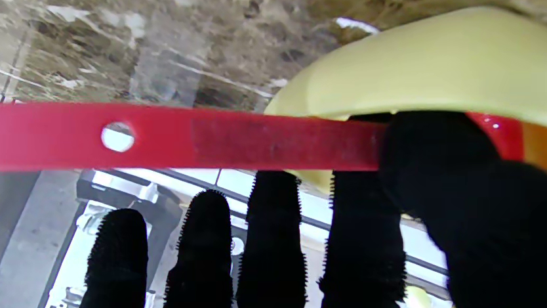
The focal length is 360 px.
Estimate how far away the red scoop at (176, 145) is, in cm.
7.9
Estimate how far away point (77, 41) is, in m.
0.175
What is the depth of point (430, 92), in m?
0.077
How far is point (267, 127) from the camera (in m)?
0.088
